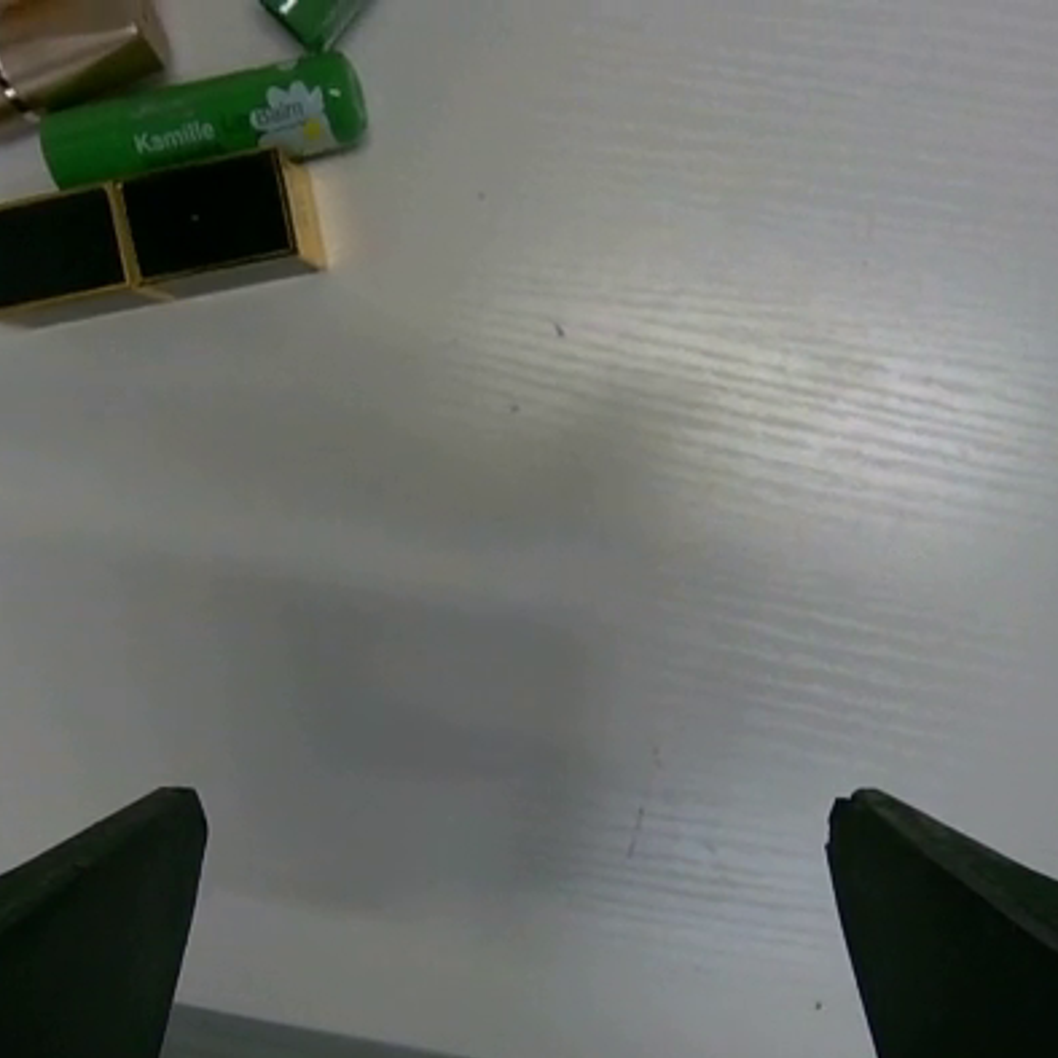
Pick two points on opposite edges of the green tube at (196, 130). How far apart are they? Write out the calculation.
Physical size ≈ 6.8 cm
Edge pixels: (50, 163), (362, 94)
Size in the image = sqrt((362 - 50)^2 + (163 - 94)^2) = 320 px
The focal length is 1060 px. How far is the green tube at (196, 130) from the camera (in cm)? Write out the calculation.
Depth = focal length * physical size / size in the image = 1060 * 6.8 / 320 = 22.5 cm
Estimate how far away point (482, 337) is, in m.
0.241
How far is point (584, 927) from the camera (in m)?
0.271
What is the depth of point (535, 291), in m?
0.238
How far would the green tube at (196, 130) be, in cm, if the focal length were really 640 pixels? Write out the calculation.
Depth = focal length * physical size / size in the image = 640 * 6.8 / 320 = 13.6 cm
